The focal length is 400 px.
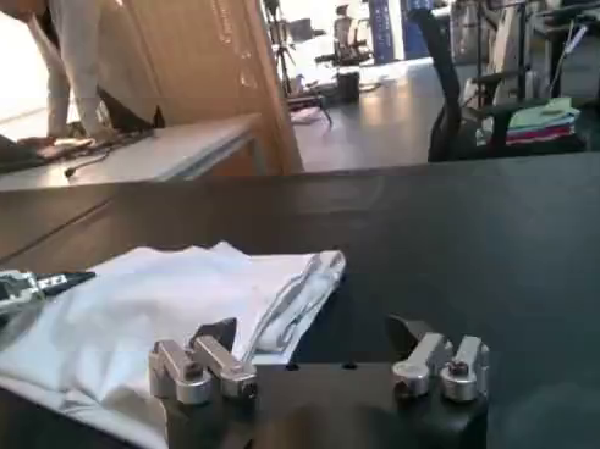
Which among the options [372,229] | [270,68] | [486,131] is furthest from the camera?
[486,131]

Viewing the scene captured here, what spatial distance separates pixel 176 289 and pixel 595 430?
315mm

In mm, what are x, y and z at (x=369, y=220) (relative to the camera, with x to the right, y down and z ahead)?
(86, -5, 499)

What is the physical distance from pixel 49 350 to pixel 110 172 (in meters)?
0.835

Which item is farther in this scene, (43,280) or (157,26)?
(157,26)

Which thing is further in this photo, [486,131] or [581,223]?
[486,131]

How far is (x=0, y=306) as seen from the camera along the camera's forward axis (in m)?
0.337

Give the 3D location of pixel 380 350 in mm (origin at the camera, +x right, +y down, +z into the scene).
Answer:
(62, 97, 305)

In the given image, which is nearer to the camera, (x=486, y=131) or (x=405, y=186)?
(x=405, y=186)

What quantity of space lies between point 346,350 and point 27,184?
4.000 feet

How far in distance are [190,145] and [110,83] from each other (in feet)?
2.908

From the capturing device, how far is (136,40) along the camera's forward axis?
162.6 centimetres

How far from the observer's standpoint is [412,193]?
1.771 ft

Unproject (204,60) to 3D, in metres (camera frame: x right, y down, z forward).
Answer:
(-0.379, -0.650, 1.577)

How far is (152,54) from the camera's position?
1.642 meters

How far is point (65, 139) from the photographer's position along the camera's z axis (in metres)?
1.712

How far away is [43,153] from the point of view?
1.482 metres

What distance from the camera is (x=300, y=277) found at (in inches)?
14.56

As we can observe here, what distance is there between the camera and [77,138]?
171.4 centimetres

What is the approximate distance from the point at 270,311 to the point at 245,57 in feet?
4.554

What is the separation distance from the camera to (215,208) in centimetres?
65.4

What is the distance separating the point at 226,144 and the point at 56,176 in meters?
0.529

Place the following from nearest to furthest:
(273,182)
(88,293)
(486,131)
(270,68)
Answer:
(88,293), (273,182), (270,68), (486,131)
